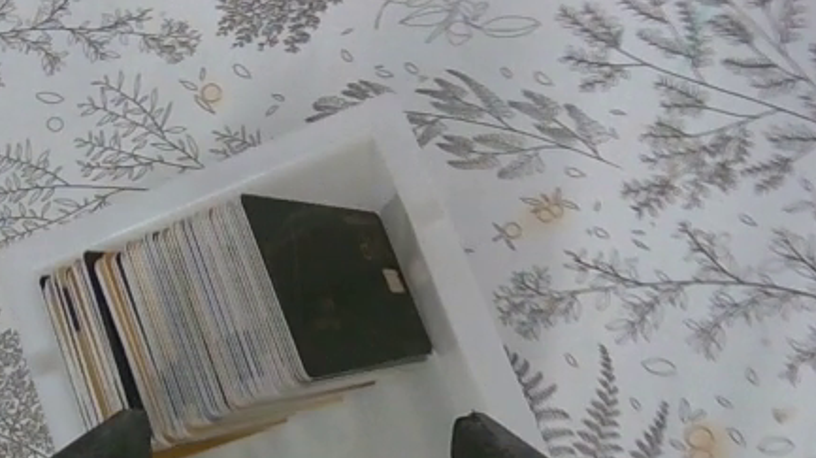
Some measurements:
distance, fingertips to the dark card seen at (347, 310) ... 3.5 inches
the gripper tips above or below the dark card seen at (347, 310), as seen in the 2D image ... below
